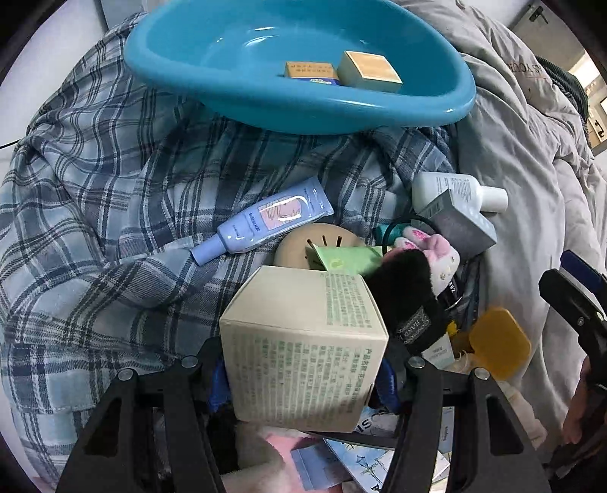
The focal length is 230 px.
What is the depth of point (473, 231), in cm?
14.1
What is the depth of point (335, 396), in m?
0.078
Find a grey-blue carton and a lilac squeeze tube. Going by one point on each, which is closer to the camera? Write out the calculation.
Grey-blue carton: at (460, 219), depth ≈ 13.7 cm
Lilac squeeze tube: at (261, 219), depth ≈ 16.4 cm
Comparison: 13.7 < 16.4
Closer: grey-blue carton
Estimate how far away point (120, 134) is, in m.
0.155
